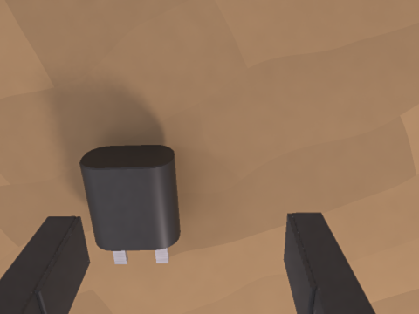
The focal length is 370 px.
Looking at this photo, what's the depth of pixel column 314, row 80?
Answer:
Approximately 0.169 m
Can you measure the plug at column 133, row 199 to pixel column 314, row 80?
Answer:
Approximately 0.098 m
How far off is pixel column 210, row 155 from pixel column 91, row 72?
Answer:
Approximately 0.068 m
